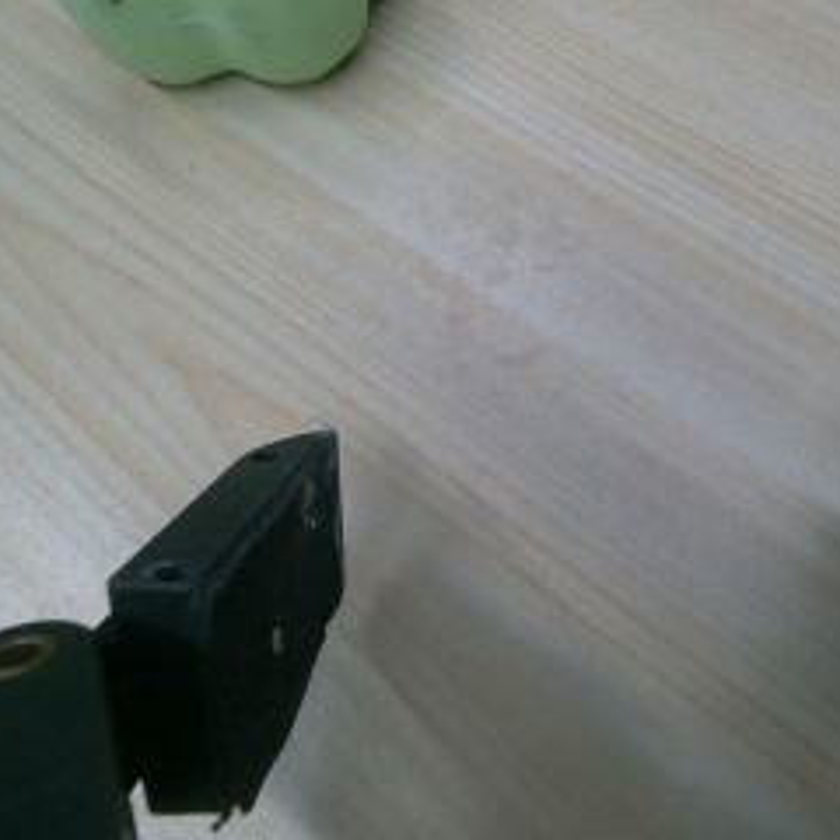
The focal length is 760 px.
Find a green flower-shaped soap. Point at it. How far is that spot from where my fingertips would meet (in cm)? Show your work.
Where the fingertips would meet: at (598, 463), depth: about 11.2 cm
Green flower-shaped soap: at (180, 43), depth: about 13.3 cm
Forward = object depth - fingertip depth = 13.3 - 11.2 = 2.1 cm
Right of the fingertips: about -7.2 cm
Down from the fingertips: about -7.3 cm
Distance = sqrt(forward^2 + right^2 + down^2) = sqrt(2.1^2 + (-7.2)^2 + (-7.3)^2) = 10.5 cm
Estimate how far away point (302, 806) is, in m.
0.102
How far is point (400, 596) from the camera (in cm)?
11.1
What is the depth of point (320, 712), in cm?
10.6
